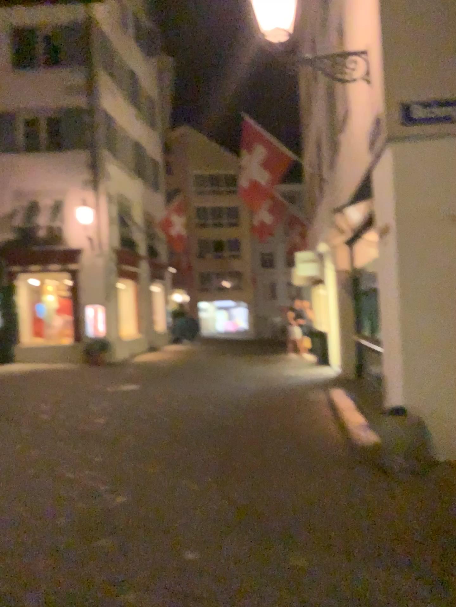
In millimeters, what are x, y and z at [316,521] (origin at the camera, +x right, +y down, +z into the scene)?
(609, 1543, 3527)

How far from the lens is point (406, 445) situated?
4547 millimetres

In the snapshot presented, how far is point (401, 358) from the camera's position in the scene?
4.78 metres

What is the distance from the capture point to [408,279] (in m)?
4.75

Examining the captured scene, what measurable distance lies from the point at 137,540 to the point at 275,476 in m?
1.45

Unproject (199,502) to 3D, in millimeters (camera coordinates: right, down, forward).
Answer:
(-209, 1569, 3918)

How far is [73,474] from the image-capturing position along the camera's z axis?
4617mm

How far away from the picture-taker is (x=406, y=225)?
4836 millimetres

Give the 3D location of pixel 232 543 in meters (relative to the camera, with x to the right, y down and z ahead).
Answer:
(0.04, 1.57, 3.27)

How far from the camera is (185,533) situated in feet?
11.2

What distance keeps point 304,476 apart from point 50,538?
6.76 feet

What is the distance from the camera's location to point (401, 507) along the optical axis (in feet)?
12.1

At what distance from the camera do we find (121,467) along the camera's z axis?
15.7 feet

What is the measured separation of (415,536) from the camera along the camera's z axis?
130 inches
